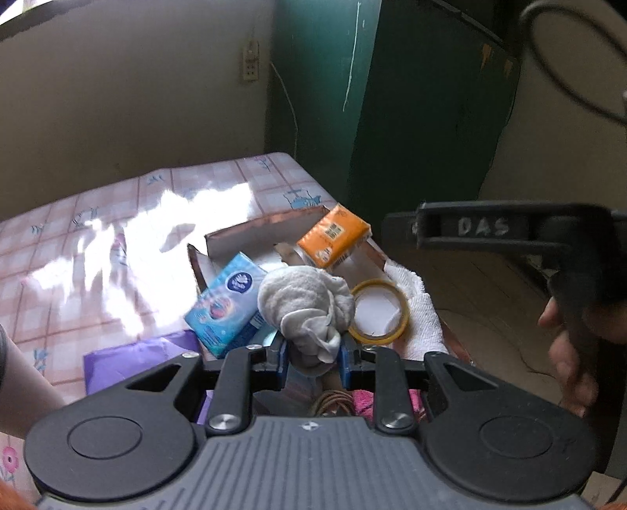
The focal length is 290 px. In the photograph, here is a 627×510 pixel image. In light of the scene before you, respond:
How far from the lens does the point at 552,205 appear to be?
0.240ft

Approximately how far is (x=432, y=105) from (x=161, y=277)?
0.792m

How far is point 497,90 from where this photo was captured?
74.4 centimetres

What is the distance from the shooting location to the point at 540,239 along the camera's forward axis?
8.0cm

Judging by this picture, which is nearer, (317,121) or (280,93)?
(317,121)

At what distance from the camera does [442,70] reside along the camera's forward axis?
1.990 ft

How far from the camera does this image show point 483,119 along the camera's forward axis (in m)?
0.820

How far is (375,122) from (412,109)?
0.423 feet

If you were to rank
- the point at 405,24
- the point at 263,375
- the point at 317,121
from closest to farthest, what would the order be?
the point at 263,375 → the point at 405,24 → the point at 317,121

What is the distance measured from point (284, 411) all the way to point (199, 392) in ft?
0.378

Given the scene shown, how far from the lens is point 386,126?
0.674m

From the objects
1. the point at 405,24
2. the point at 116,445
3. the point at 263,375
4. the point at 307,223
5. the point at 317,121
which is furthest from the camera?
the point at 317,121

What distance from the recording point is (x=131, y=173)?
0.934 metres

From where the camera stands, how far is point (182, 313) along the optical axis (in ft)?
0.944

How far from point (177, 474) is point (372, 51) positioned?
714 mm

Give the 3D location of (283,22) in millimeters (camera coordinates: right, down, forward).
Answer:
(-102, -858, 749)

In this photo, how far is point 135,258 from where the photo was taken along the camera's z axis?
0.332 meters

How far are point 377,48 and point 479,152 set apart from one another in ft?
2.209

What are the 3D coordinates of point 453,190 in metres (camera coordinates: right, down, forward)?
(0.558, -0.305, 1.030)

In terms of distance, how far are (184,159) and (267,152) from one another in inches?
14.09

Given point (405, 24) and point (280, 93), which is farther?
point (280, 93)

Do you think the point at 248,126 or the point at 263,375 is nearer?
the point at 263,375

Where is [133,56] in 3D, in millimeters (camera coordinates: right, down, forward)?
(-606, -711, 645)
